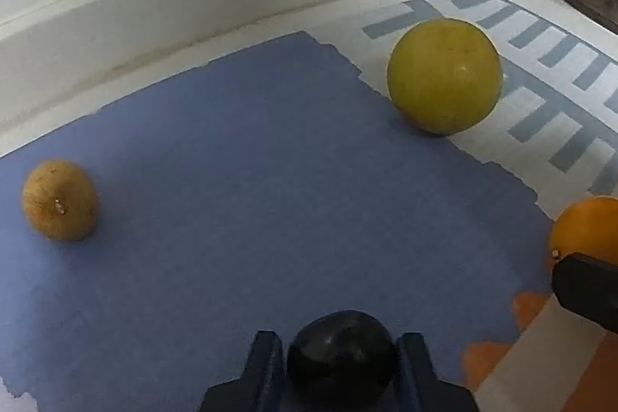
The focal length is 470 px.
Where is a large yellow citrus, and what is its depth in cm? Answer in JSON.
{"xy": [444, 75], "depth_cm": 17.3}
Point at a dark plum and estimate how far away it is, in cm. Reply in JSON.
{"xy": [342, 368], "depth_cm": 11.1}
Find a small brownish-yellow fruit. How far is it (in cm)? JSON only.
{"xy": [59, 199], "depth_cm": 13.1}
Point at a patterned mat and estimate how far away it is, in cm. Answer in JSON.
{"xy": [159, 289], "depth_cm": 13.8}
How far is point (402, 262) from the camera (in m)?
0.156
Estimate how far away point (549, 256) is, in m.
0.165
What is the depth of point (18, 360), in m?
0.115
